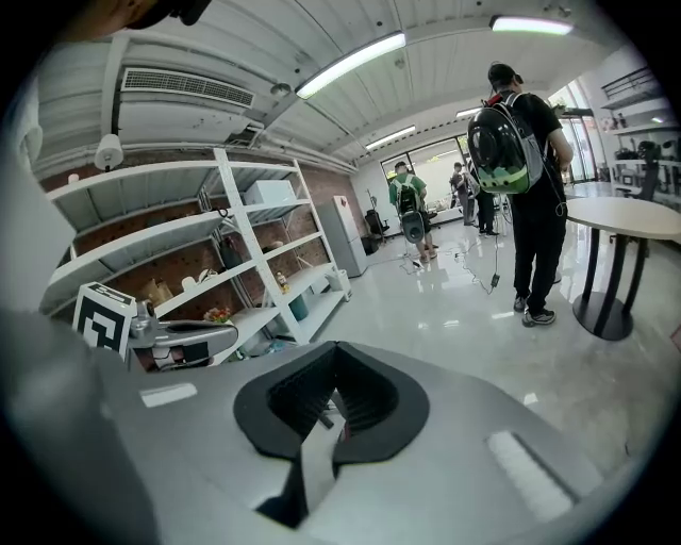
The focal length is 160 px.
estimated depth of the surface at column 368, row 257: 4.011 metres
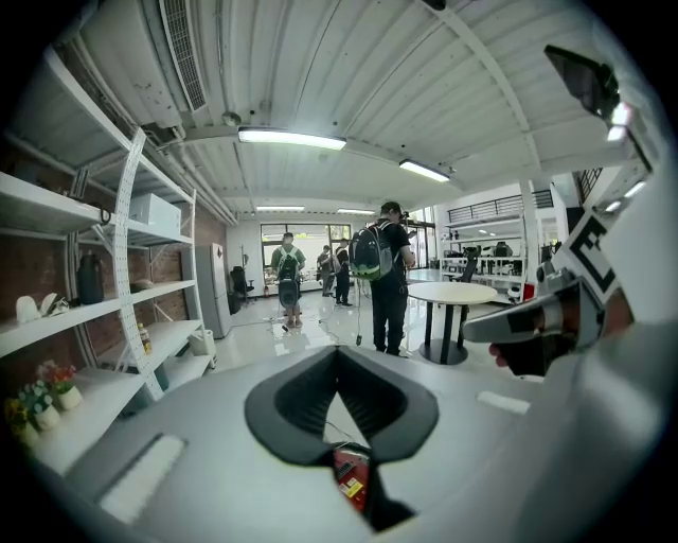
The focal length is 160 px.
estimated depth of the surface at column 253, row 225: 4.744 metres
